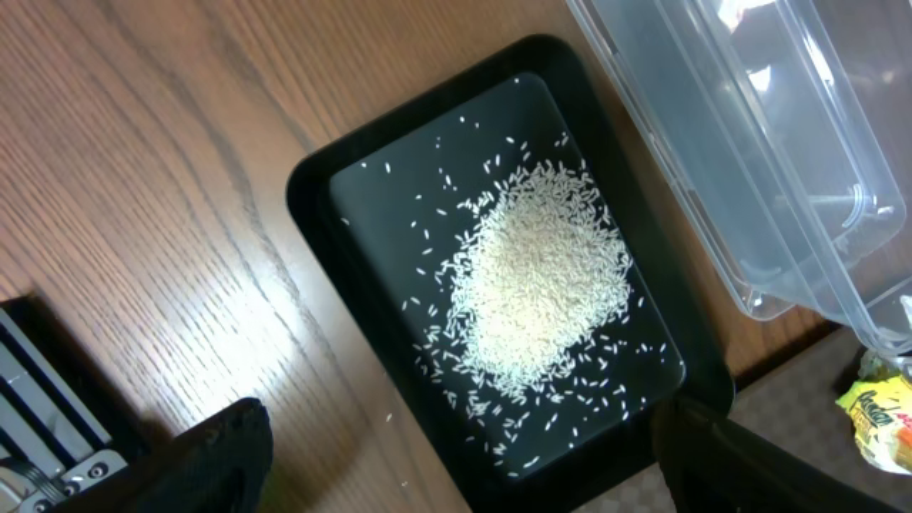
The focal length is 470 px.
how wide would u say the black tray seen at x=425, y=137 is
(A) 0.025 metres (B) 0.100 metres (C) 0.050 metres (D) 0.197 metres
D

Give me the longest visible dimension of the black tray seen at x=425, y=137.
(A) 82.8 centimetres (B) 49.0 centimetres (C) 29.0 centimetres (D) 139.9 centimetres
C

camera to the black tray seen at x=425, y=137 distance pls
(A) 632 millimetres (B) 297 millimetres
B

